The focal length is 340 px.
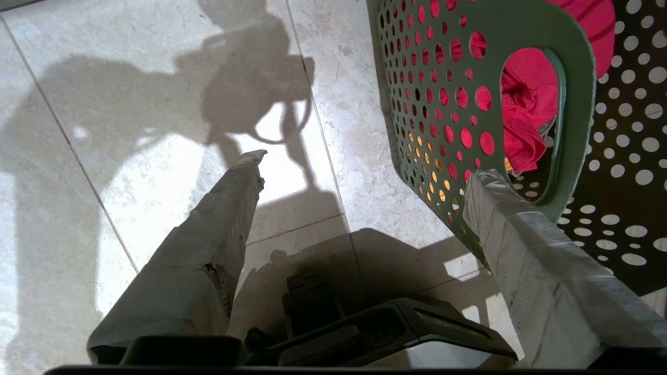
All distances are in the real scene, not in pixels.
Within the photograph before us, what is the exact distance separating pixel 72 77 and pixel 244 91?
0.732ft

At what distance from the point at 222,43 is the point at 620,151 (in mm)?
533

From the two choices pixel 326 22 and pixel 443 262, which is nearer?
pixel 326 22

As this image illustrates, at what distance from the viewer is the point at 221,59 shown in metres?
0.495

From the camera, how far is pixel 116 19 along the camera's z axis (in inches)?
17.67

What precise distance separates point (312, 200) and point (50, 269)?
0.408 metres

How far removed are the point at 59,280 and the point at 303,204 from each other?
1.275 ft

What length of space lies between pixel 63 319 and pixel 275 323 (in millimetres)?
332

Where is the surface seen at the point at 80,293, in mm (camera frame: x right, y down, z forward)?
(-395, 162, 523)

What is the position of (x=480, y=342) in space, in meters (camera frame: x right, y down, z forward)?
(0.183, 0.190, 0.419)

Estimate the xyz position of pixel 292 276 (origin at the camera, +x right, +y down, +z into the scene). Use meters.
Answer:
(-0.067, 0.142, 0.554)

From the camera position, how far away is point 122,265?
52.5cm

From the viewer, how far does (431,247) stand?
2.207ft

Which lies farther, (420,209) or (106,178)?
(420,209)

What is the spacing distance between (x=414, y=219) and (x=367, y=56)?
1.020ft

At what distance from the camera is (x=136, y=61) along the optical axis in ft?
1.530

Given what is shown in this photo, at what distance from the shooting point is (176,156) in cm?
50.9

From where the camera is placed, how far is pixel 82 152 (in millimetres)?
474

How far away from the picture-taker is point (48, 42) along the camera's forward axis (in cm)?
43.4

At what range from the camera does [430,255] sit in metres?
0.676

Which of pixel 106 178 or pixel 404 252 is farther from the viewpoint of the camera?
pixel 404 252
